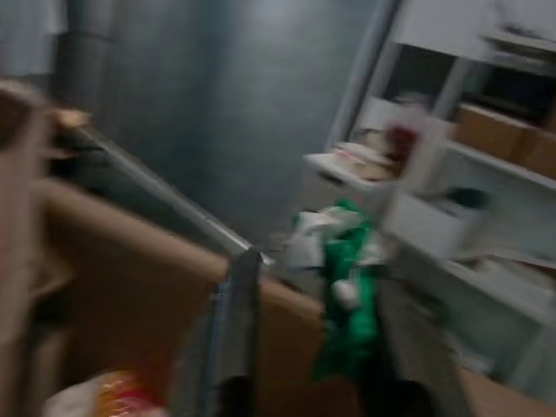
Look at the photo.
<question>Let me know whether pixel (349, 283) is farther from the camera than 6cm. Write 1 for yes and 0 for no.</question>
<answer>1</answer>
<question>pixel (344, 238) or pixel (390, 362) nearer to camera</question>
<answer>Pixel (390, 362).</answer>
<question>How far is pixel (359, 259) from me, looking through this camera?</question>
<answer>About 9.1cm.</answer>
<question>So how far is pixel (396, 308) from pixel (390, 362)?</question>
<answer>About 1.3cm.</answer>
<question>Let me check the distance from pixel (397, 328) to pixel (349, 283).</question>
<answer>About 1.4cm.</answer>
